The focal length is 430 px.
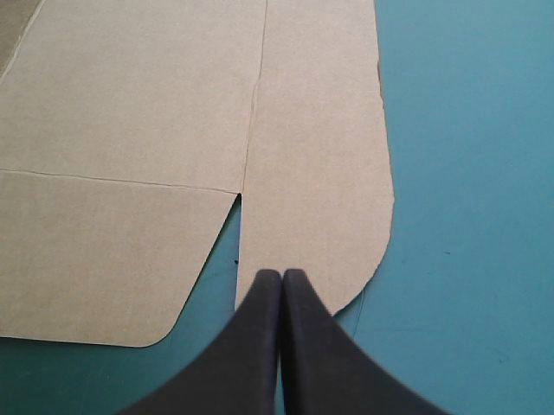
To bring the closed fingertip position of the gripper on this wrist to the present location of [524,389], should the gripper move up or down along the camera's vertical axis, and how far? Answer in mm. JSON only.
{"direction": "down", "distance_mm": 69}

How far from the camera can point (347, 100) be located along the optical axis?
0.306 m

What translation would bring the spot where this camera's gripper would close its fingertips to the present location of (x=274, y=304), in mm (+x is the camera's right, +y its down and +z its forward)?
(-2, -6, -26)

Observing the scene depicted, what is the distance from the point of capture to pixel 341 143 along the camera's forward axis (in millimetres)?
285

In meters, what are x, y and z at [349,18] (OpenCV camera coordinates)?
(0.060, -0.139, 0.353)

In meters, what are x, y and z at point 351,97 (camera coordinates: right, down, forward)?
(0.054, -0.065, 0.307)

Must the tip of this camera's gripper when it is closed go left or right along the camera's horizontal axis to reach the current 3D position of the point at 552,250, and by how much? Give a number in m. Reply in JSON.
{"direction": "right", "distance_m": 0.165}

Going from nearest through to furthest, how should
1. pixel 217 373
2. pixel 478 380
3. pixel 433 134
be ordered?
pixel 217 373, pixel 478 380, pixel 433 134

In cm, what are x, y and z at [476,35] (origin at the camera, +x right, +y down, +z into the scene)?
(16.9, -12.9, 36.4)

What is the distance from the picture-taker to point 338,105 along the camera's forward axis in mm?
303

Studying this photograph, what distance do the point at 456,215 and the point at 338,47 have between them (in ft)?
0.508

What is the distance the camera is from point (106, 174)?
26.2 cm

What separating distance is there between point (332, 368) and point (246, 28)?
0.311m

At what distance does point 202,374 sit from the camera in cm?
7.0

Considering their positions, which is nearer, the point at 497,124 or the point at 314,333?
the point at 314,333

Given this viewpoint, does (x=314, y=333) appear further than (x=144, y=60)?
No

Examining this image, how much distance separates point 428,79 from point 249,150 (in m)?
0.159

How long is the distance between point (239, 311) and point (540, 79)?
0.344 metres

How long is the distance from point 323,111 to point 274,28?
3.57 inches

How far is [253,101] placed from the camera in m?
0.300

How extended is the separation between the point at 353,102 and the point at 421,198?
83 millimetres

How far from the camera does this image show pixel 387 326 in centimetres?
22.8

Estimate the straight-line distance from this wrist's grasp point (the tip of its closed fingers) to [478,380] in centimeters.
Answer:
15.0

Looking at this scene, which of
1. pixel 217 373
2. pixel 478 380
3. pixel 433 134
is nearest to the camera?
pixel 217 373

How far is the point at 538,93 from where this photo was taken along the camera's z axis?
32.9 cm

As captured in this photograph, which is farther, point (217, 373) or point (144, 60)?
point (144, 60)

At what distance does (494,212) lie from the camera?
27.3 centimetres
